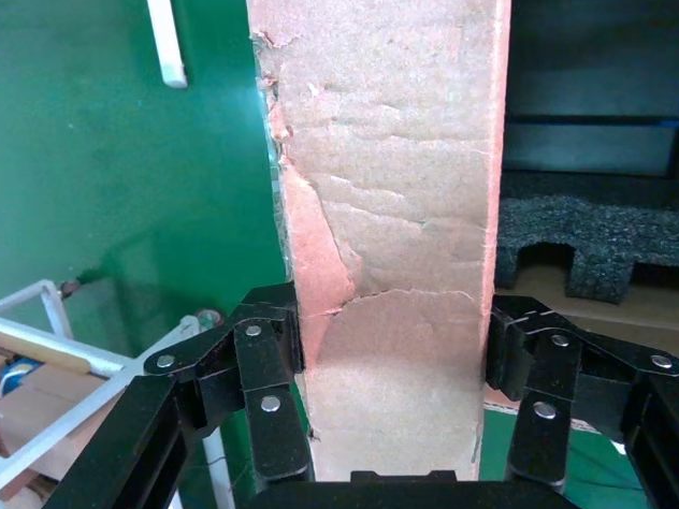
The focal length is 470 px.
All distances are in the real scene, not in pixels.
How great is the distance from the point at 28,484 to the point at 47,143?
1.198 m

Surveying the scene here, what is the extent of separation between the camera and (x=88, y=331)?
2.217 meters

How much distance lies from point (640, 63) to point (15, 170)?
2.157 meters

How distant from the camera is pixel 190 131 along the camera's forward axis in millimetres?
1415

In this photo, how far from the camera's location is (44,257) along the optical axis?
206.7 cm

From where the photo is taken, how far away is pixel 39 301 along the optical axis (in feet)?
6.737

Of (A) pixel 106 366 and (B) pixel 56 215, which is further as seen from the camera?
(B) pixel 56 215

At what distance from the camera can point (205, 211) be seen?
1.541 meters

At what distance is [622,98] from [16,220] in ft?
7.638

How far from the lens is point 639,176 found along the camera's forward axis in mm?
369

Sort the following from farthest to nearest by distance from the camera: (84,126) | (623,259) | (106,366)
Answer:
(84,126)
(106,366)
(623,259)

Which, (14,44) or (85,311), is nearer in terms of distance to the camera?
(14,44)

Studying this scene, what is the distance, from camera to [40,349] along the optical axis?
140.7 cm

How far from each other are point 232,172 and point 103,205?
2.104ft

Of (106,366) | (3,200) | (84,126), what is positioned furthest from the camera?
(3,200)

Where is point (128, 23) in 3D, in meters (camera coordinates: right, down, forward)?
(-0.601, -0.660, 1.333)

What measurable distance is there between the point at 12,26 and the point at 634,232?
1.888 m

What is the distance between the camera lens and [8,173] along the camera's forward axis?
6.198 feet

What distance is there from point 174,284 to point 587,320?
1.642 metres

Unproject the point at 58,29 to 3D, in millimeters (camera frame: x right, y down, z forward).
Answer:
(-868, -696, 1445)

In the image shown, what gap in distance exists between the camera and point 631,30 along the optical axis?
0.352 meters

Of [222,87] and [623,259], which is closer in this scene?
[623,259]

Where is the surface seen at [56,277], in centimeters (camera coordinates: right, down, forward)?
(-128.4, 10.5, 211.0)
